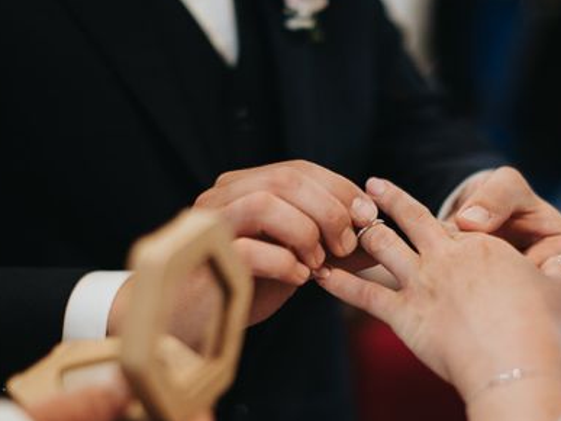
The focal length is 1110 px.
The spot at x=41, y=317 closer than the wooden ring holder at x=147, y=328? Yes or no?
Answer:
no
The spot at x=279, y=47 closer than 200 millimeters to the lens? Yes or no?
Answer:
no
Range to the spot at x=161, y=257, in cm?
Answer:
37.5 centimeters
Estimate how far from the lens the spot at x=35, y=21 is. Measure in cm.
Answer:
52.1 centimeters
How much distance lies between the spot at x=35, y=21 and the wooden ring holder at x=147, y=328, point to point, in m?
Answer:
0.217 meters
